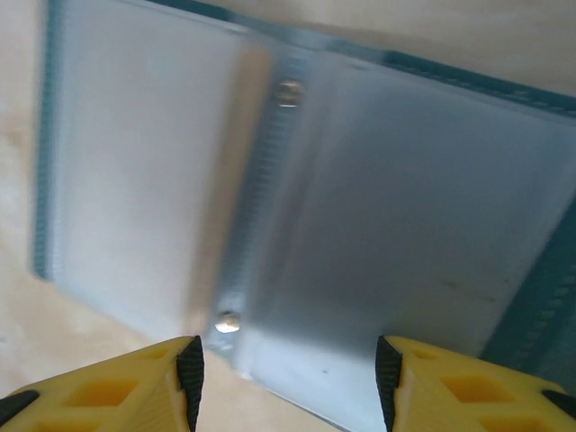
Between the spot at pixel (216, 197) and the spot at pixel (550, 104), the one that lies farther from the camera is the spot at pixel (216, 197).
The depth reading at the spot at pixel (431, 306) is 8.6 centimeters.
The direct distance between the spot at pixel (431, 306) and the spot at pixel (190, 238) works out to 7.2 centimeters.
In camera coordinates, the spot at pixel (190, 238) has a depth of 11.1 centimeters.
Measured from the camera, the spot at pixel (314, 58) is 9.1 centimeters away.
